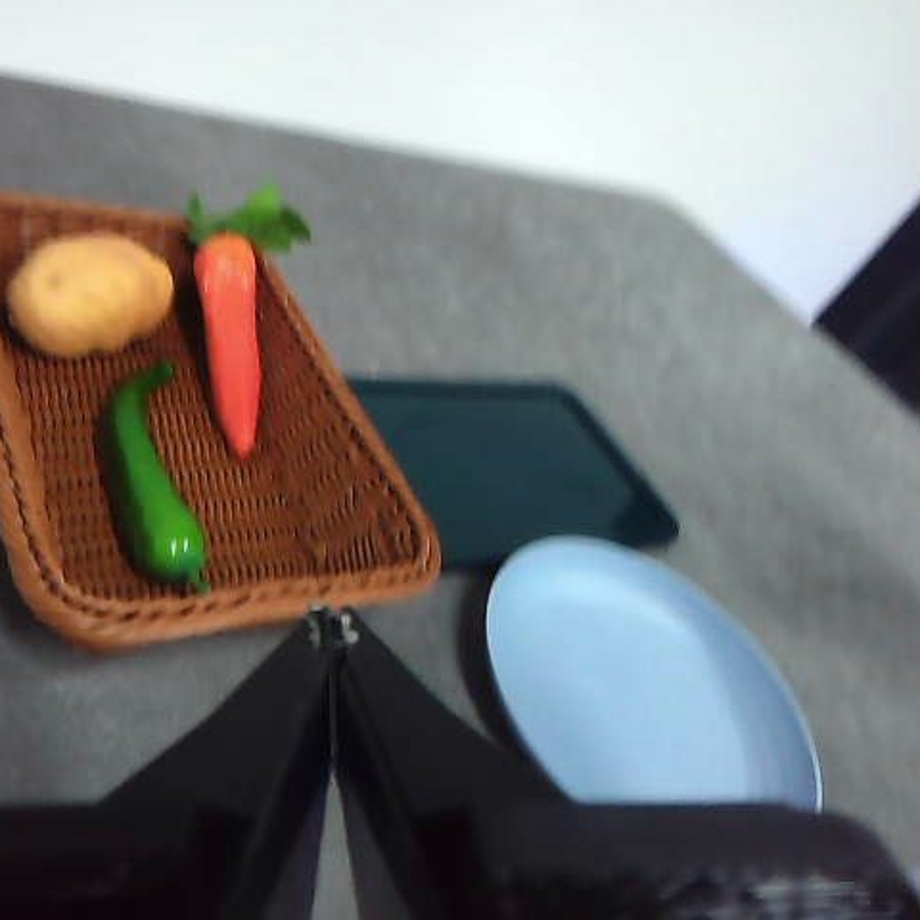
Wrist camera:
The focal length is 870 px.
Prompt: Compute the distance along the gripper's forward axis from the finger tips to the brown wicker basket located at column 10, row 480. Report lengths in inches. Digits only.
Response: 8.3

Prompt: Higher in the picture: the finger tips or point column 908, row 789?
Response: The finger tips

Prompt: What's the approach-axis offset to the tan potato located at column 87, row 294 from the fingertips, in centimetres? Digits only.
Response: 34.1

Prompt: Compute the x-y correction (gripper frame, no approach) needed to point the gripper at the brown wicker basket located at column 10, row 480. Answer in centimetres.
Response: 12.9 to the left, 5.8 down

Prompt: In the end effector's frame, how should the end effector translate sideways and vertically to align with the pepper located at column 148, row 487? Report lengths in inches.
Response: 3.3 to the left, 3.1 down

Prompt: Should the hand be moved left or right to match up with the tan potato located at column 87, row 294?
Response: left

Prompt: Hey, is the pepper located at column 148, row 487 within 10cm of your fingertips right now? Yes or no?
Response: No

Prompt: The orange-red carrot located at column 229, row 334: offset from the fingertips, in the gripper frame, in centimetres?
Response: 5.9 to the left, 3.3 down, 37.2 forward

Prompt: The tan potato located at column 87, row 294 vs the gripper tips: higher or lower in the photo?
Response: Higher

